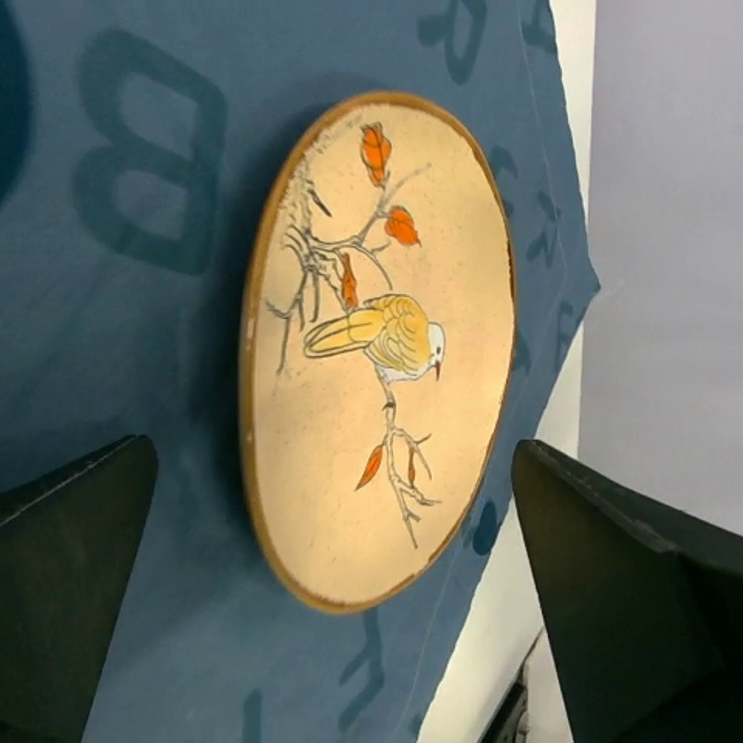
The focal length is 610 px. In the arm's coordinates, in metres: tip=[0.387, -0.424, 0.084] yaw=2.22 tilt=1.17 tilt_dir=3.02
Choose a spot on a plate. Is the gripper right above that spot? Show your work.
Plate: pixel (378, 349)
Going straight down, the gripper lands at: (242, 434)
Gap right in the picture: about 0.093 m
Gap up in the picture: about 0.013 m
Picture right, in the arm's axes = (cos(yaw), sin(yaw)) = (cos(2.22), sin(2.22)) = (-0.605, 0.797)
Picture up, in the arm's axes = (-sin(yaw), cos(yaw)) = (-0.797, -0.605)
Move = gap right * picture right + gap up * picture up = 0.093 * (-0.605, 0.797) + 0.013 * (-0.797, -0.605) = (-0.067, 0.066) m
Goal = tip + move = (0.387, -0.424) + (-0.067, 0.066) = (0.320, -0.358) m
Distance to move = sqrt((-0.067)^2 + 0.066^2) = 0.094 m
Lined up (within 0.02 m)? 0.094 >= 0.02, so no
